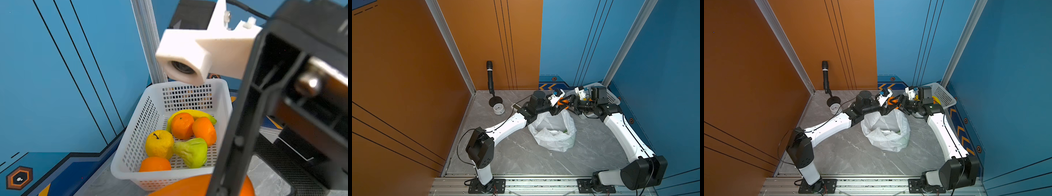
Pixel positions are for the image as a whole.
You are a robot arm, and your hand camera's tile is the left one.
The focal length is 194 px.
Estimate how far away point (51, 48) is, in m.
0.406
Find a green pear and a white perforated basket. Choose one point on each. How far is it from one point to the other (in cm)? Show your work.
Green pear: at (192, 150), depth: about 45.5 cm
White perforated basket: at (134, 127), depth: about 49.4 cm
Offset in the image plane: about 15.8 cm
Depth offset = 49.4 - 45.5 = 3.9 cm
Total distance = sqrt(offset in the image plane^2 + depth offset^2) = sqrt(15.8^2 + 3.9^2) = 16.3 cm
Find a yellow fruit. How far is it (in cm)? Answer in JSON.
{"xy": [159, 144], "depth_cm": 47.6}
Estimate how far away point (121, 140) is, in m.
0.445
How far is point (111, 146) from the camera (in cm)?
59.4
